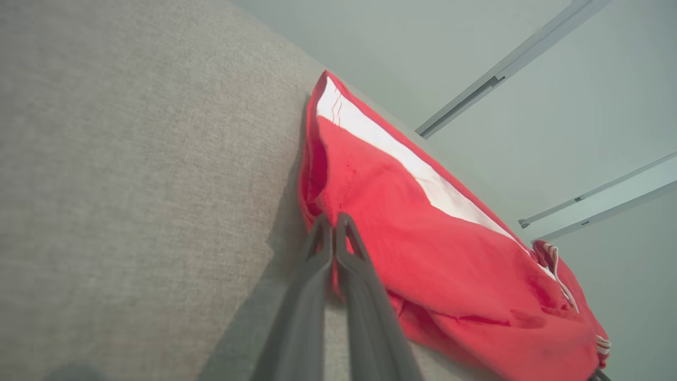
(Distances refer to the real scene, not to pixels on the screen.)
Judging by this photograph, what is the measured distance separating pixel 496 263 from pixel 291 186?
163mm

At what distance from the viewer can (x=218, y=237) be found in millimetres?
102

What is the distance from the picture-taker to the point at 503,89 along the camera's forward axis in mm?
652

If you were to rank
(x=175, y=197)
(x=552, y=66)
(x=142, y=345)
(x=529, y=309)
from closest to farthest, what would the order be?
1. (x=142, y=345)
2. (x=175, y=197)
3. (x=529, y=309)
4. (x=552, y=66)

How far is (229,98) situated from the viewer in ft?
0.48

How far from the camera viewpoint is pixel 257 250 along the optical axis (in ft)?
0.36

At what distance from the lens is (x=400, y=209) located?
160 millimetres

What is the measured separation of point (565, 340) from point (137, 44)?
1.020ft

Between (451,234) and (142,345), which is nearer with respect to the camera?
(142,345)

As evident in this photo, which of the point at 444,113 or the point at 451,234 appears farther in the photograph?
the point at 444,113

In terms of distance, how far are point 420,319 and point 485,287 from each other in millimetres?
69

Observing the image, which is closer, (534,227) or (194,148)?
(194,148)

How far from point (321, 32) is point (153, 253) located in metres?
0.52

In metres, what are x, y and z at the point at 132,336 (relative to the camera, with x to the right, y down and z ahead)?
(-0.058, 0.044, 0.072)

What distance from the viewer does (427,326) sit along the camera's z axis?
0.13 meters

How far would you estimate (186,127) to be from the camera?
0.389 feet

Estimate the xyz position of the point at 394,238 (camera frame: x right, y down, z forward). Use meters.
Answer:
(0.032, 0.030, 0.142)

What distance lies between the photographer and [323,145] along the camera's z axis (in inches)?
5.86

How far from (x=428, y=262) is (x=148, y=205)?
0.14 metres

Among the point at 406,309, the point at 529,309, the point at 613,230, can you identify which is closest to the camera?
the point at 406,309

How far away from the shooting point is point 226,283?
0.313 ft

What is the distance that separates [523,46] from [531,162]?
466 mm

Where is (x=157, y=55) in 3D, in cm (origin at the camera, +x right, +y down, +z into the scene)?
(-9.0, -6.5, 13.0)
